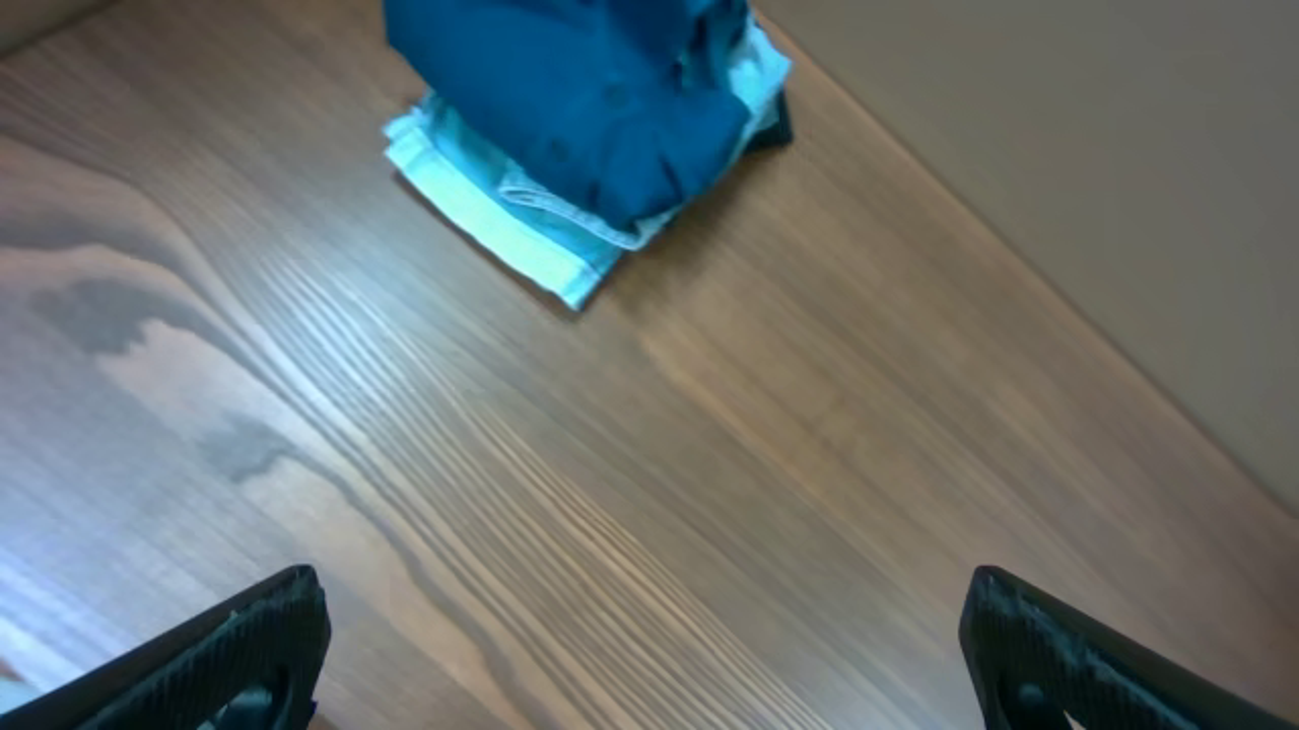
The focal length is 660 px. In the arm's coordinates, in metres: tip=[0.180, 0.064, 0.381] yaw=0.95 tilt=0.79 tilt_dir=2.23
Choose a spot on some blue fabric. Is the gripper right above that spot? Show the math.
Blue fabric: at (557, 71)
Going straight down, the gripper lands at: (486, 570)
Gap right in the image ≈ 0.013 m
Gap up in the image ≈ 0.329 m
Image right, in the arm's axes = (cos(yaw), sin(yaw)) = (cos(0.95), sin(0.95)) = (0.582, 0.813)
Image up, in the arm's axes = (-sin(yaw), cos(yaw)) = (-0.813, 0.582)
Move = gap right × image right + gap up × image up = 0.013 × (0.582, 0.813) + 0.329 × (-0.813, 0.582) = (-0.260, 0.202) m
Target = tip + move = (0.180, 0.064) + (-0.260, 0.202) = (-0.080, 0.266) m
Distance to move = √((-0.260)² + 0.202²) = 0.329 m
Lined up (within 0.02 m)? 0.329 ≥ 0.02, so no
